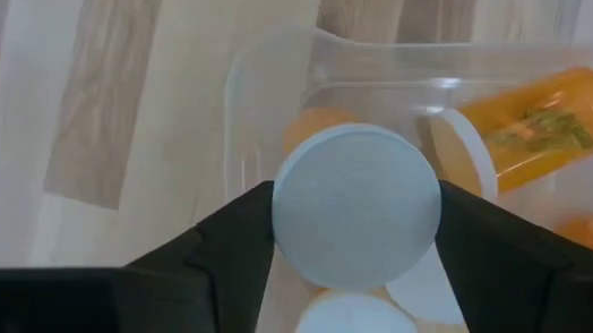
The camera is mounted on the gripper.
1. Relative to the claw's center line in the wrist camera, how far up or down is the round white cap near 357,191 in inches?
0.3 inches up relative to the gripper axis.
